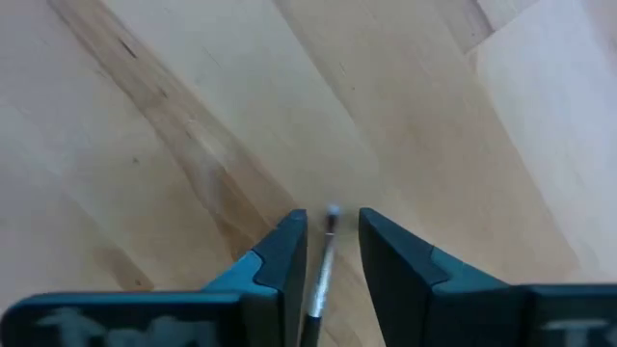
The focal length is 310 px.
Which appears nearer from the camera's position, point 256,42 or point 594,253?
point 256,42

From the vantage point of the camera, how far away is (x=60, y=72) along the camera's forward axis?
0.09 m

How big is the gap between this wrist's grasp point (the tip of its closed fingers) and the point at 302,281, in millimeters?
23

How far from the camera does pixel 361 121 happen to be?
10.0 cm

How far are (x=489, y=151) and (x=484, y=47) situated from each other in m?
0.03

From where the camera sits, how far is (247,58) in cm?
9.3

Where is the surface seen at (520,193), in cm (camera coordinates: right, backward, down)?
(7.6, -11.1, 0.8)

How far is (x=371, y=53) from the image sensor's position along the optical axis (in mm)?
97

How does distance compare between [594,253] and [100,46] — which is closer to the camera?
[100,46]

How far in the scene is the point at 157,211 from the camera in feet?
0.32

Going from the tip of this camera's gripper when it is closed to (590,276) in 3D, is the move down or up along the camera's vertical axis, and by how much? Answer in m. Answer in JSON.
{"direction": "down", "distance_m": 0.022}

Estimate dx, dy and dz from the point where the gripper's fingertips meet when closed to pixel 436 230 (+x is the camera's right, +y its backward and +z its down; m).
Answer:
(0.035, 0.000, 0.002)

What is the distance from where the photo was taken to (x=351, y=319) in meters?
0.11

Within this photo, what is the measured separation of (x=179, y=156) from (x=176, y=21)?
39 millimetres

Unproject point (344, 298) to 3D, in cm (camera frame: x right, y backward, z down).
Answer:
(1.3, -11.0, 4.5)

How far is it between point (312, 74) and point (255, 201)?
4.3cm

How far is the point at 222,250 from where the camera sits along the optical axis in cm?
10.2

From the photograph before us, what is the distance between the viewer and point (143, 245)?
9.9 cm

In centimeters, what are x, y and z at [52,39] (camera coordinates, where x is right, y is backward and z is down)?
(-7.0, -8.6, -3.7)

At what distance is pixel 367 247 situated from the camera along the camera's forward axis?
0.306ft

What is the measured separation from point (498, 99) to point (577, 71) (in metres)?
0.03

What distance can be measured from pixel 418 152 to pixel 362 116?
2.3 cm

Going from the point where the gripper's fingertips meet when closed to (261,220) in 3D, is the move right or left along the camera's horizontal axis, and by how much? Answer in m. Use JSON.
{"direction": "left", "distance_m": 0.025}

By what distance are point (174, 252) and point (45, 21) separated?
2.93 inches

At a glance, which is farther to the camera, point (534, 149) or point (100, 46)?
point (534, 149)
